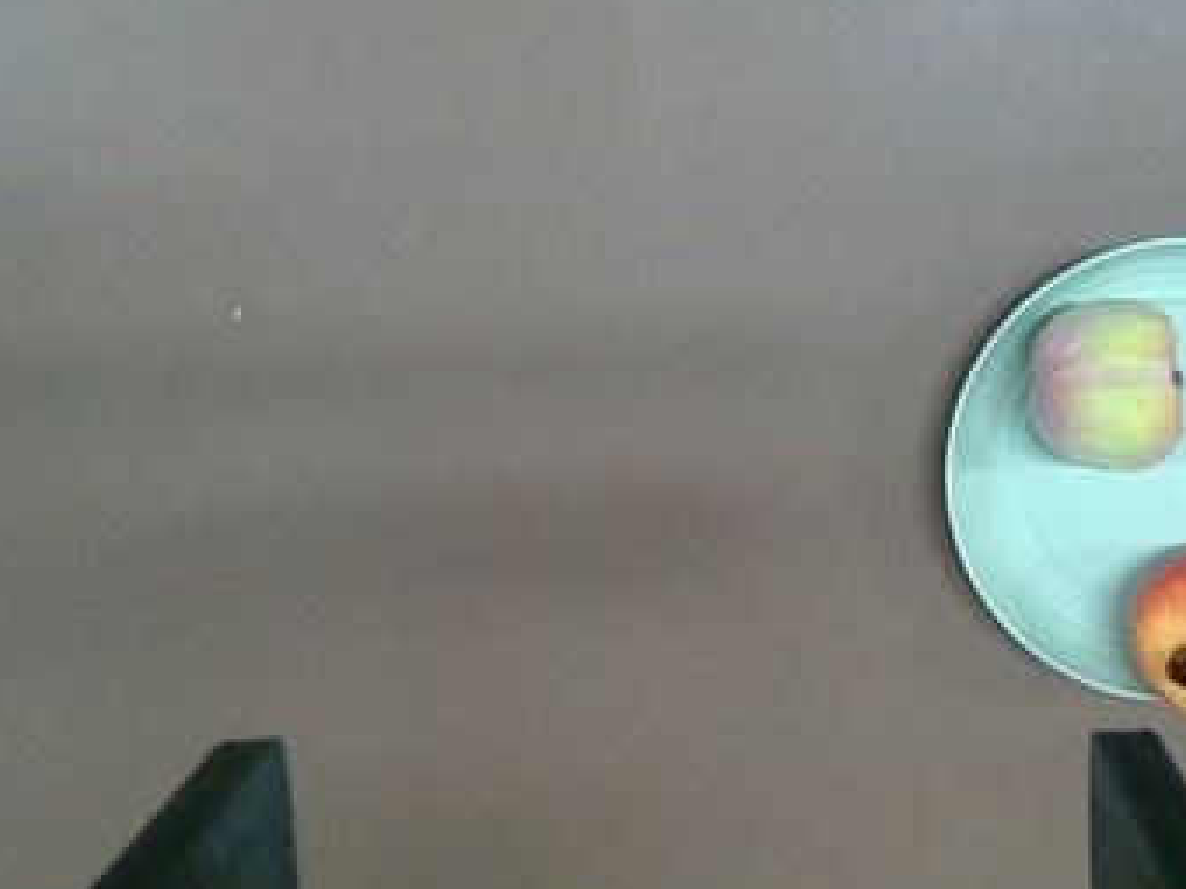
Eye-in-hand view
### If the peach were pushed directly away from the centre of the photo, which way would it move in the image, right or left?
Right.

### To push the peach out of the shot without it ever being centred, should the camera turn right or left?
Left.

